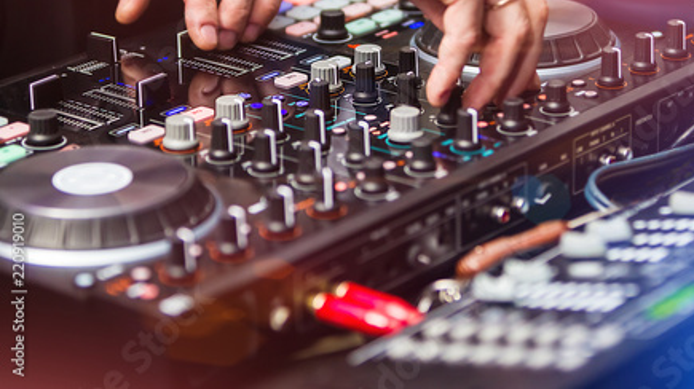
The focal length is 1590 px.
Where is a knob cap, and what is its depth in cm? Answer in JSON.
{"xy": [279, 214], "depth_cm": 69.4}
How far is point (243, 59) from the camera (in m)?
0.90
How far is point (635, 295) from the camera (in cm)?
65.1
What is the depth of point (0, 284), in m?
0.69
